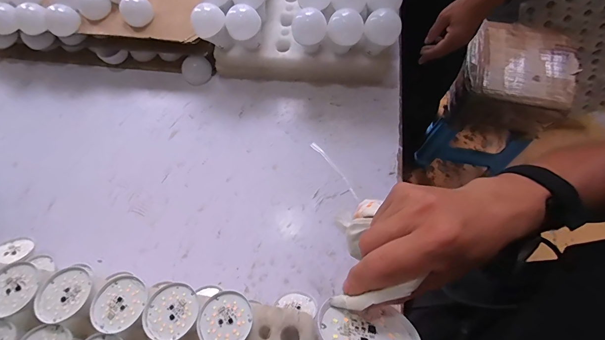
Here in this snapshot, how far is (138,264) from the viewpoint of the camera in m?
0.57

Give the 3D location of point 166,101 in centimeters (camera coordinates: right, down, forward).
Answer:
(-30.1, -15.3, 69.6)

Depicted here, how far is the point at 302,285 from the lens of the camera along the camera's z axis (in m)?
0.55

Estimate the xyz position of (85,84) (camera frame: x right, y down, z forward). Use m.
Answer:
(-0.498, -0.196, 0.720)

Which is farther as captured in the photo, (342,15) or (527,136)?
(527,136)

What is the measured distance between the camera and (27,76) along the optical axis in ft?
2.41

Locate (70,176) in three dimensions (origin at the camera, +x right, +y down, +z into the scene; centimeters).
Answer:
(-47.7, 1.3, 64.5)

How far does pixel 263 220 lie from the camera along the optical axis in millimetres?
596

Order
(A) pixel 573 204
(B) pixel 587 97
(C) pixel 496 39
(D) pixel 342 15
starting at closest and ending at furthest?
1. (A) pixel 573 204
2. (D) pixel 342 15
3. (C) pixel 496 39
4. (B) pixel 587 97

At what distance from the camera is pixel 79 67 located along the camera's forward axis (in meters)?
0.74

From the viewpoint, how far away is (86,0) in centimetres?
65.3

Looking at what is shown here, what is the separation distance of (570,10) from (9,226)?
1.71m

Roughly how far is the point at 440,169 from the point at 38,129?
1376 mm

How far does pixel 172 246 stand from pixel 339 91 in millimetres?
461

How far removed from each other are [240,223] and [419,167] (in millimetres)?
998

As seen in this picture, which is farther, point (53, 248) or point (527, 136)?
point (527, 136)

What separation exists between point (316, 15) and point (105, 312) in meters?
0.55

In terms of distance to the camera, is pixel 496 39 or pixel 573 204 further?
pixel 496 39

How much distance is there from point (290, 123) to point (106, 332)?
1.504ft

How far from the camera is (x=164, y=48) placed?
67.4 cm

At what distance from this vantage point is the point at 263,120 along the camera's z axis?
26.14 inches

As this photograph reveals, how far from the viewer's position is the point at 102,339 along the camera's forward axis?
371 mm

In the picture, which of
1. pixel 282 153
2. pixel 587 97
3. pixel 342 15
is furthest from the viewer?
pixel 587 97
